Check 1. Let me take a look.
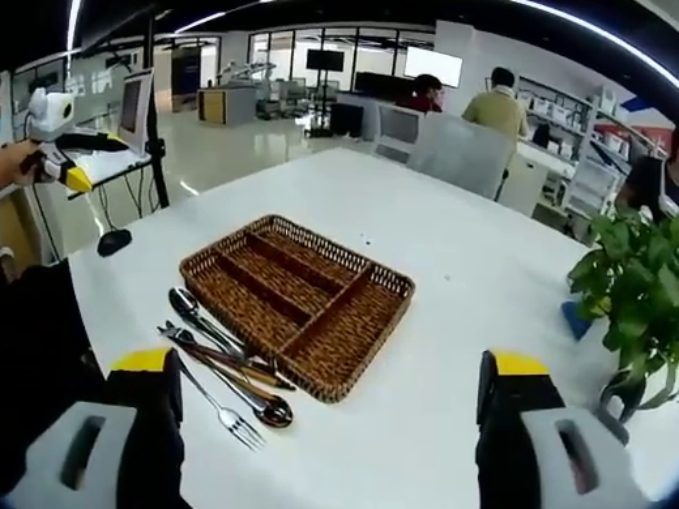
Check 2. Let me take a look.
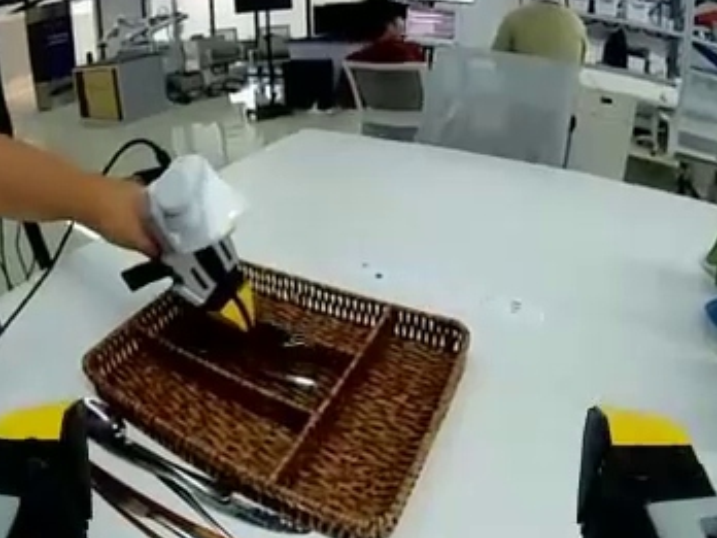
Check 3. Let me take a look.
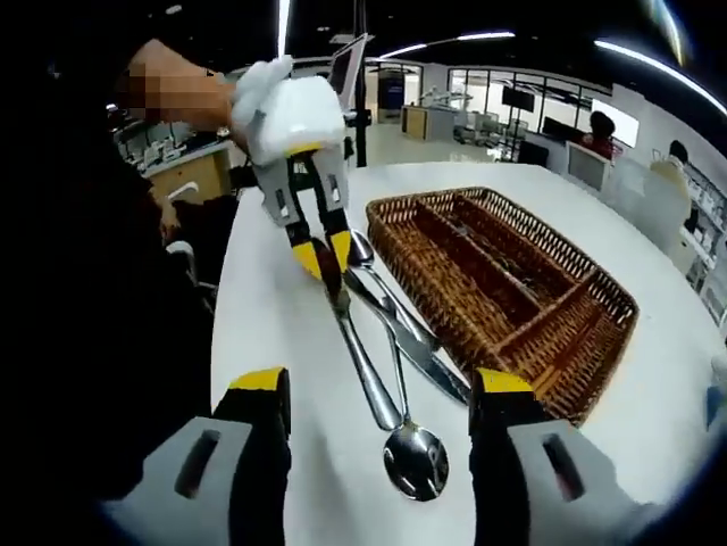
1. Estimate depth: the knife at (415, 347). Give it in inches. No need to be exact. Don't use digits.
eight inches
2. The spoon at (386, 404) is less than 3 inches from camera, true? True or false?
false
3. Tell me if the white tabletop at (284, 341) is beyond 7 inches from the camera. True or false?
true
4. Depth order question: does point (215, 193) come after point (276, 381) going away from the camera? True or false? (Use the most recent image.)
true
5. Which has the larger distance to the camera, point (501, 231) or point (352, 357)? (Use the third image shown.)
point (501, 231)
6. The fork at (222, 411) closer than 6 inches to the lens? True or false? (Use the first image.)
false
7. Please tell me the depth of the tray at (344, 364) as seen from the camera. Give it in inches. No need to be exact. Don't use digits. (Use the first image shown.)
fifteen inches
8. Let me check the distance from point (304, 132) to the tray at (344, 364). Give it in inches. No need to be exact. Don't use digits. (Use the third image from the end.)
one hundred eighty-two inches
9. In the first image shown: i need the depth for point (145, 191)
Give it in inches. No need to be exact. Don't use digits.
ninety-one inches
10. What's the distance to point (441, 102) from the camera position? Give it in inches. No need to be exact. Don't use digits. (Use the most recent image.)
one hundred seventy-nine inches
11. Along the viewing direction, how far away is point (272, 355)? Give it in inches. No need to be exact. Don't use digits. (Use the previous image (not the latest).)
nineteen inches
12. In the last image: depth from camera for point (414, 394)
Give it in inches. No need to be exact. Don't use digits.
seven inches
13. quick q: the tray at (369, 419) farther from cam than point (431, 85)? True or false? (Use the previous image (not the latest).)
false
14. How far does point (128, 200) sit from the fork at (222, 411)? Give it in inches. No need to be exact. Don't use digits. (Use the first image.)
one hundred ten inches
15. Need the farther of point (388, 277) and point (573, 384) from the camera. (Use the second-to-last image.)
point (388, 277)
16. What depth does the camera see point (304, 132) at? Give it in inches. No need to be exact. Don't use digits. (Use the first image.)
one hundred seventy-two inches
